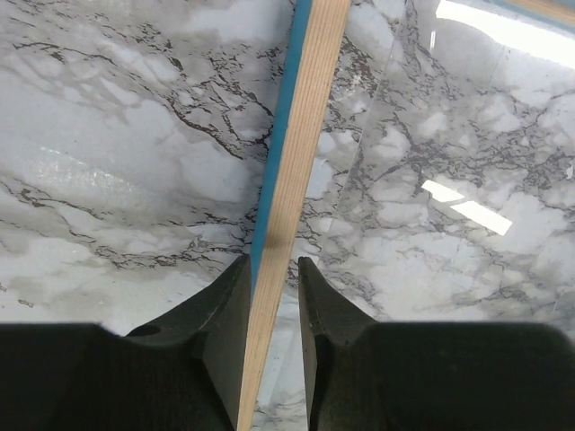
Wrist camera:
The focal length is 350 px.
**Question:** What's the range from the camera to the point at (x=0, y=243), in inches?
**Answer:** 5.7 inches, roughly.

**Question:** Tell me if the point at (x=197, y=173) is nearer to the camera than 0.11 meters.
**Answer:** no

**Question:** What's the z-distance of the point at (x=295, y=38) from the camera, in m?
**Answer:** About 0.140 meters from the camera.

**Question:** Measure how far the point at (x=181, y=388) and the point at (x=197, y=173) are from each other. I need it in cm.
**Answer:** 11.2 centimeters

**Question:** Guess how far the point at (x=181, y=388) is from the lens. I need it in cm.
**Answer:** About 5.7 centimeters from the camera.

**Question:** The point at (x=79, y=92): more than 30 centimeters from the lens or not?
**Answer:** no

